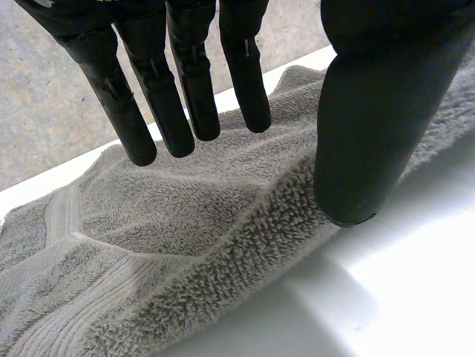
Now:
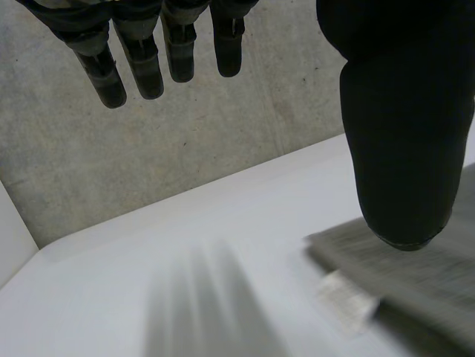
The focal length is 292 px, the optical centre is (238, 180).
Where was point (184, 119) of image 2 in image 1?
[77, 72]
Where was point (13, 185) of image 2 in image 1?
out of view
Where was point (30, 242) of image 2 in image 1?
out of view
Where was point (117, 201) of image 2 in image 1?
[15, 167]
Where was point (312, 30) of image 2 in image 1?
out of view
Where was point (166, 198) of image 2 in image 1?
[72, 159]
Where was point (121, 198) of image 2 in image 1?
[19, 164]
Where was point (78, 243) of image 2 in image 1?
out of view
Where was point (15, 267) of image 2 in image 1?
out of view
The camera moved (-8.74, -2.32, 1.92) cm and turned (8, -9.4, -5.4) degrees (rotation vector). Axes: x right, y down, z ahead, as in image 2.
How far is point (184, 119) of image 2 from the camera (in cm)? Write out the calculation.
Match in image 1: (77, 72)
Lens distortion: small
Corrected for the turn = (77, 72) rotated by (-8, 9.4, 5.4) degrees = (147, 111)
Shift in x = 147 - 184 = -37 px
Pixels from centre = 147 - 238 = -91 px
Depth = (focal length · move right - pixels from centre · move ahead) / shift = (292 · (-8.74) - (-91) · 1.92) / (-37) = (-2552.08 - (-174.72)) / (-37) = -2377.36 / (-37) = 64.3 cm
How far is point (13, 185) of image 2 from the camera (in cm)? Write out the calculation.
Match in image 1: out of view, so can't triangulate
Depth by eye ≈ 58.2 cm
